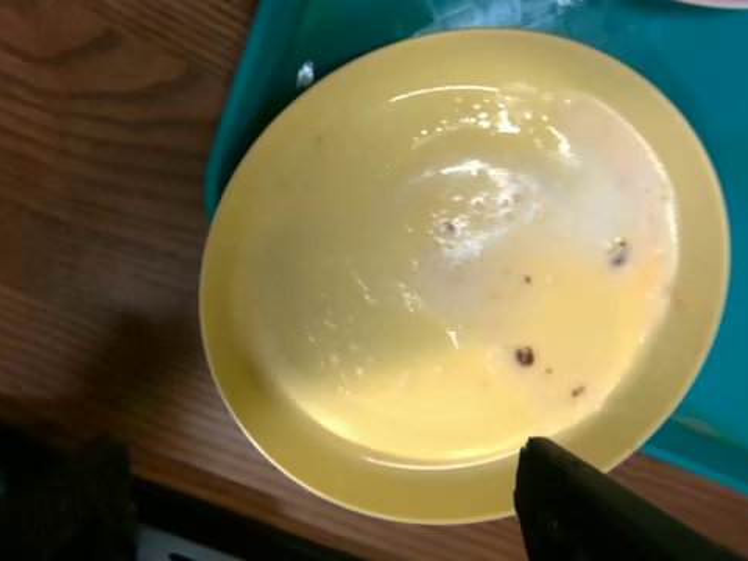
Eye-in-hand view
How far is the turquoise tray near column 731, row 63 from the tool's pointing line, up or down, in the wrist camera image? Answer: Up: 64 millimetres
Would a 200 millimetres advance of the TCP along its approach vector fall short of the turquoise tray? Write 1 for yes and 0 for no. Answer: 0
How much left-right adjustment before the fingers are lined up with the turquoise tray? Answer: Right: 138 millimetres
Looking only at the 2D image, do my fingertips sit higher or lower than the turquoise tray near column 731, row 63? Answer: Lower
